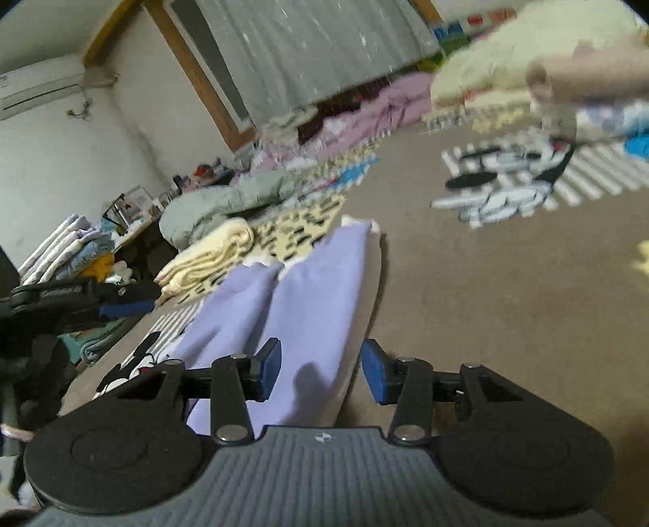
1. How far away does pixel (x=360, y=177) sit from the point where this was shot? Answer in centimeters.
Around 56.9 cm.
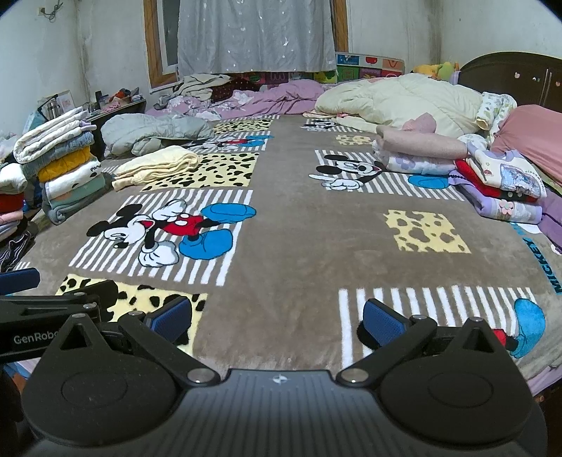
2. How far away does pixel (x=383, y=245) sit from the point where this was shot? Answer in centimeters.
Around 38.6 cm.
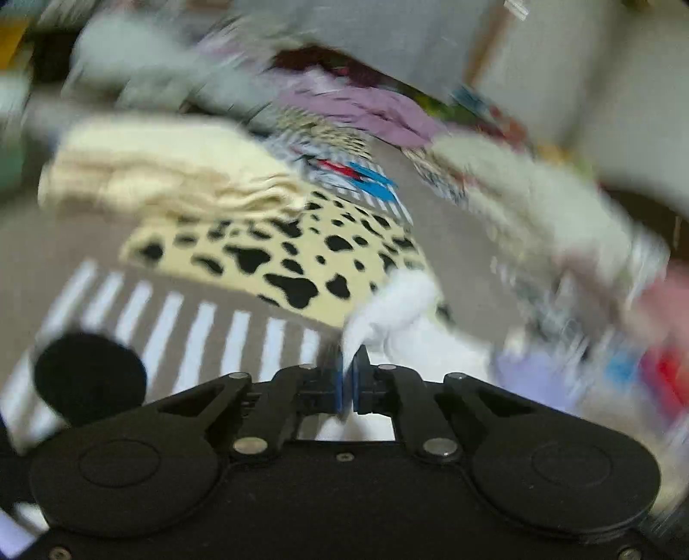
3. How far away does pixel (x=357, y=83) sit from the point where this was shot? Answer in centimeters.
Around 130.3 cm.
